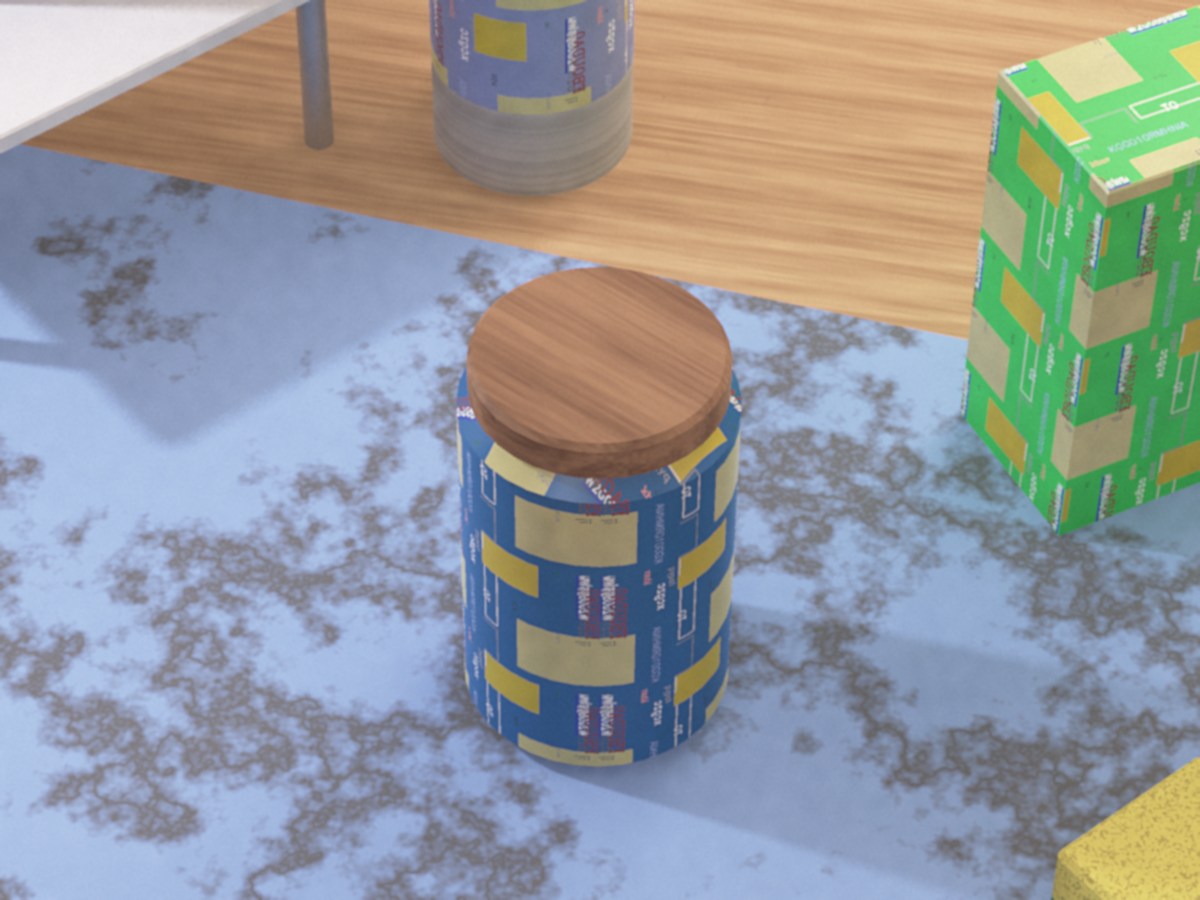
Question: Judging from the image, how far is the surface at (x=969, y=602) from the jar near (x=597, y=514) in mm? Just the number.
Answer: 192

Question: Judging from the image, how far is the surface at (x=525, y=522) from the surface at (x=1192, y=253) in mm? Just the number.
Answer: 243

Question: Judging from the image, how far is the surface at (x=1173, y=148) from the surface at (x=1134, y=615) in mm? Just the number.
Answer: 167

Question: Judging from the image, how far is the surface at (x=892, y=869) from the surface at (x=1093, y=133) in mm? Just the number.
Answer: 240

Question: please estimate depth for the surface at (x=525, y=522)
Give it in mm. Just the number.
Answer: 1071

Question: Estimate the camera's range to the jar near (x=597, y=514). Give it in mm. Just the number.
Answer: 1060

